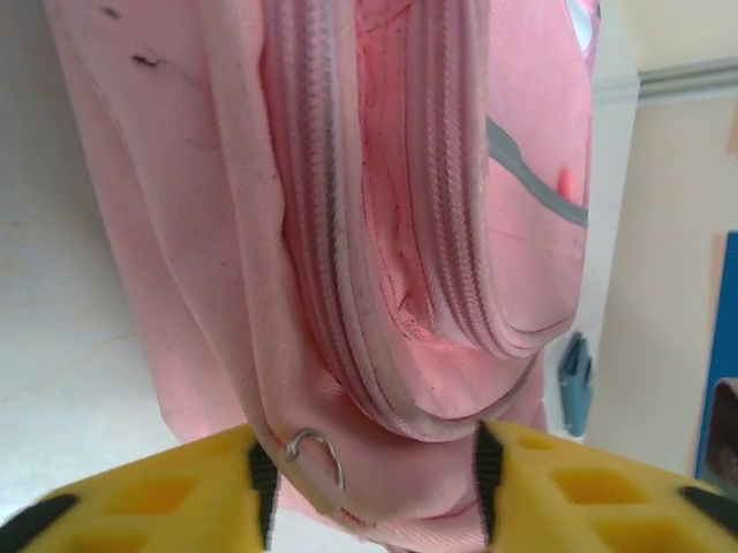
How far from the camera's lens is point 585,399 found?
21.48 inches

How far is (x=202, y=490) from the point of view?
6.6 cm

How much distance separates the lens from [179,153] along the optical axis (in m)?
0.087

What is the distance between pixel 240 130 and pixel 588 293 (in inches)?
23.15

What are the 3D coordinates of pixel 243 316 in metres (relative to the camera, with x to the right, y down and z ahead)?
(-0.025, 0.008, 0.089)

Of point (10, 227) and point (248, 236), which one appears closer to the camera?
point (248, 236)

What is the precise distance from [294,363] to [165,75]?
0.198 feet

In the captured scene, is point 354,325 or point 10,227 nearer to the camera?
point 354,325

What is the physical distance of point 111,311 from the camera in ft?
0.489

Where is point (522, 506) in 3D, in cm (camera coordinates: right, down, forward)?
(2.3, 3.5, 6.8)

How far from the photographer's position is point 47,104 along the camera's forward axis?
0.427 ft

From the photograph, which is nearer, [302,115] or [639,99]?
[302,115]

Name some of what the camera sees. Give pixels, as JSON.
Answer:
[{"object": "little metal ring", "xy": [313, 453]}]

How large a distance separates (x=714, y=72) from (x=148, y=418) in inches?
33.30

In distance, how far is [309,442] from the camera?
3.28 inches

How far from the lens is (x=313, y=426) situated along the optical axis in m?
0.085

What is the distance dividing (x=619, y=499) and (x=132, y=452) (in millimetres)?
155

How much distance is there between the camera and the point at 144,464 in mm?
72
